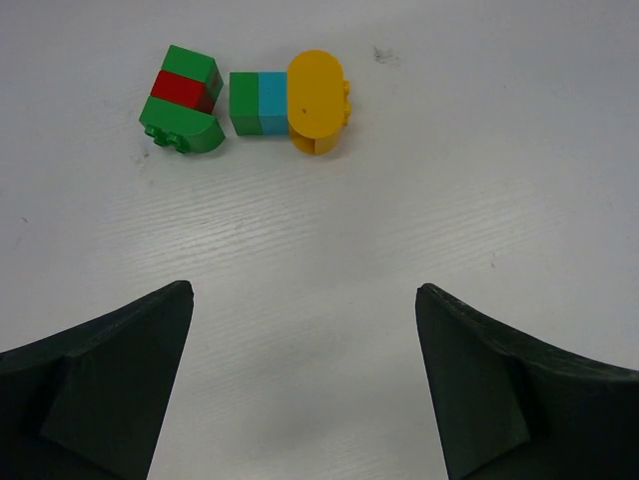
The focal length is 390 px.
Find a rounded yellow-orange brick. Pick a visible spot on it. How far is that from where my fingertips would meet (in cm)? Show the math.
Where the fingertips would meet: at (301, 290), depth ~ 14.9 cm
Rounded yellow-orange brick: at (318, 103), depth ~ 25.6 cm
Forward = object depth - fingertip depth = 25.6 - 14.9 = 10.7 cm
Right of the fingertips ~ 0.7 cm
Down from the fingertips ~ -11.1 cm
Distance = sqrt(forward**2 + right**2 + down**2) = sqrt(10.7**2 + 0.7**2 + (-11.1)**2) = 15.4 cm
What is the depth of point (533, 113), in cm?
29.5
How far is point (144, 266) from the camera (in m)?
0.269
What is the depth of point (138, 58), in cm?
29.0
